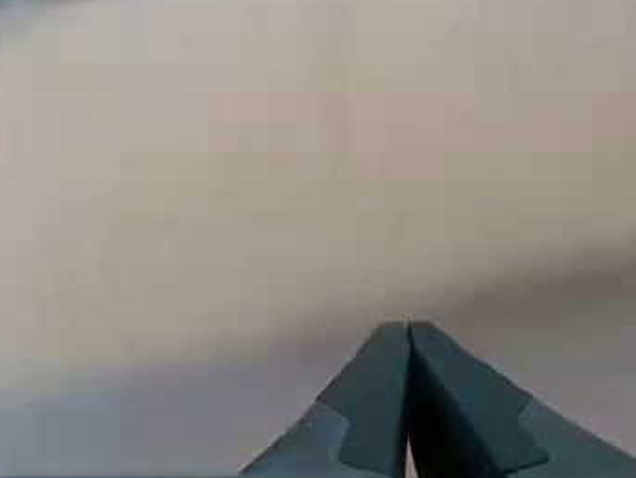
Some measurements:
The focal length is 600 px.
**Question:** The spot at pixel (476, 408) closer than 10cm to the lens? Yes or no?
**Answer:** yes

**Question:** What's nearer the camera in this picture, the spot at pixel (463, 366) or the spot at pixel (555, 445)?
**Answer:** the spot at pixel (555, 445)

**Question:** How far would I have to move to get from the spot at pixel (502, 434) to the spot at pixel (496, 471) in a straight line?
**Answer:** 0.6cm

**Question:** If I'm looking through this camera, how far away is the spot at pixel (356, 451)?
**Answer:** 6.0cm

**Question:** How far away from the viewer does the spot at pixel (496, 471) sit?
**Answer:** 5.8cm

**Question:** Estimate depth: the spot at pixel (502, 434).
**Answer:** 6.4cm

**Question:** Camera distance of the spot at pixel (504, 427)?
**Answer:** 6.5cm

